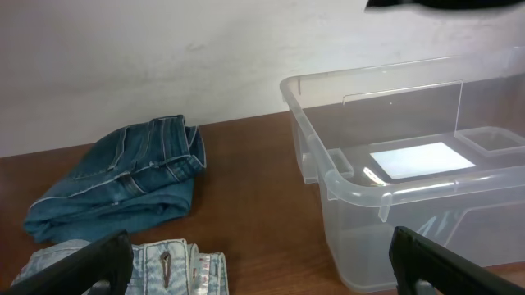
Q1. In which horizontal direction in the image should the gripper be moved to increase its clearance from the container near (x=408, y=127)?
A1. Left.

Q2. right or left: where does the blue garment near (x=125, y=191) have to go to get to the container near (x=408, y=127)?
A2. Right.

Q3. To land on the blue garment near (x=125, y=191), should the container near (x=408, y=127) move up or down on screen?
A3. Down.

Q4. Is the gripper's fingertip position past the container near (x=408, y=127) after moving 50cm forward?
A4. Yes.

